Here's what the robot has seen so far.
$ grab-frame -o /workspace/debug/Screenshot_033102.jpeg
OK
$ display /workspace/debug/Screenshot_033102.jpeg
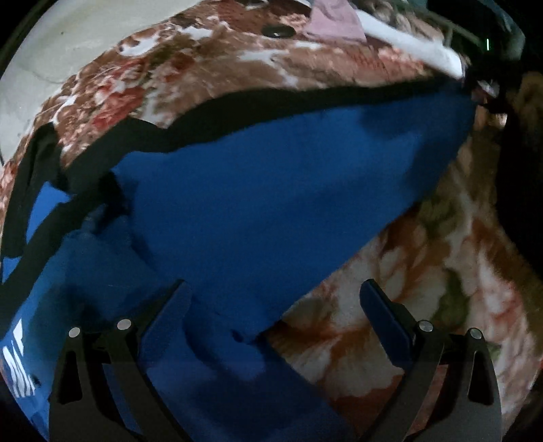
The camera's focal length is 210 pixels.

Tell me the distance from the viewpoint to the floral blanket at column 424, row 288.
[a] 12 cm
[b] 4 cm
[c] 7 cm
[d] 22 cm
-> a
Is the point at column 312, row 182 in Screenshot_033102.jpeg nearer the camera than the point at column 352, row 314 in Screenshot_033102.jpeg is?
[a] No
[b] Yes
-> a
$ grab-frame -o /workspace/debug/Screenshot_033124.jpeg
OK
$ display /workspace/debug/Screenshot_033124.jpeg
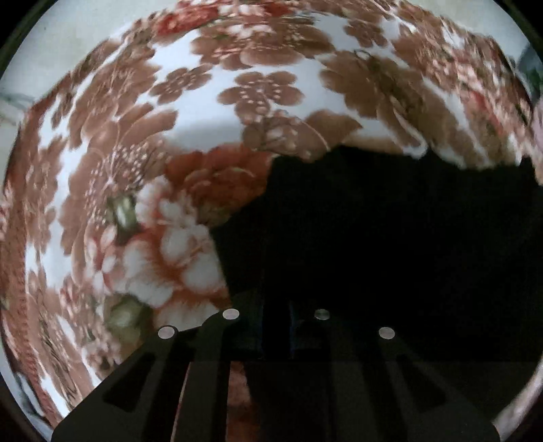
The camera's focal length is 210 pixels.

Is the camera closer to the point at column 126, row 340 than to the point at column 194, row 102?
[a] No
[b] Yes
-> b
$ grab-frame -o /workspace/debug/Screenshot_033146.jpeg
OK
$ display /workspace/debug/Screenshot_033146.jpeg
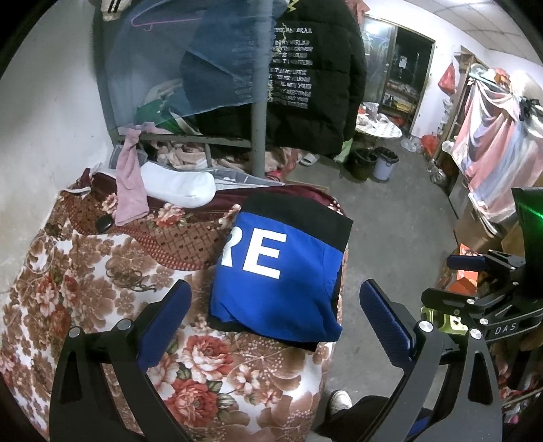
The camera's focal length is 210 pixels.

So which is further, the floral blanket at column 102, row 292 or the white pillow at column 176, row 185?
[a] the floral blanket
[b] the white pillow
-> b
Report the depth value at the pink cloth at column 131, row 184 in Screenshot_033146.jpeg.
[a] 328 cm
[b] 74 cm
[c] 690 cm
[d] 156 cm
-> b
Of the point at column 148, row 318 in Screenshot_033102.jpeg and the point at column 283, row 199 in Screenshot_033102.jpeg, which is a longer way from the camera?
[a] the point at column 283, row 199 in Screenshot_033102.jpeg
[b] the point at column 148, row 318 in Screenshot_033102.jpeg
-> a
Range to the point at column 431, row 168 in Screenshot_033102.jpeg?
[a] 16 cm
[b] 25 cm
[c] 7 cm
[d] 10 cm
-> a
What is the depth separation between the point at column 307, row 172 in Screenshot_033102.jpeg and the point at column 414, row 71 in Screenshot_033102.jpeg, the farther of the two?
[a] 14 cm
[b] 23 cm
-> a
